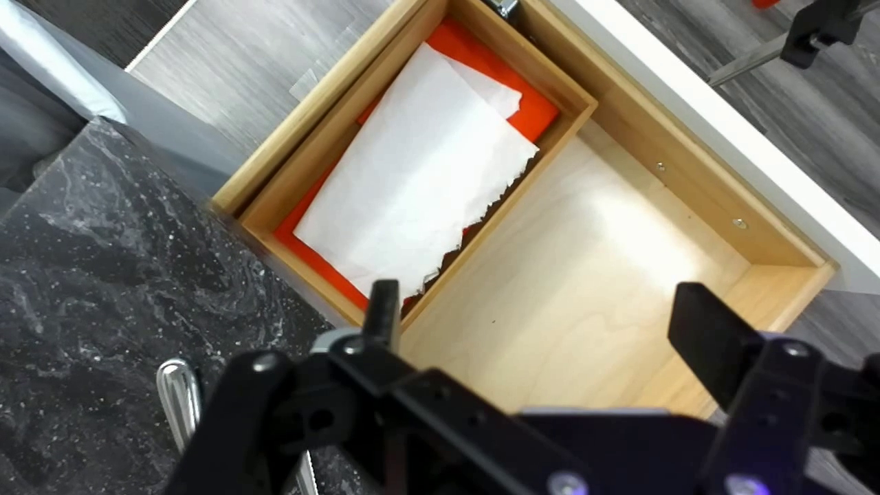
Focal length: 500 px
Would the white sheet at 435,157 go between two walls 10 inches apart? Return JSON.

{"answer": true}

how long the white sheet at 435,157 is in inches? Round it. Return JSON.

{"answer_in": 8}

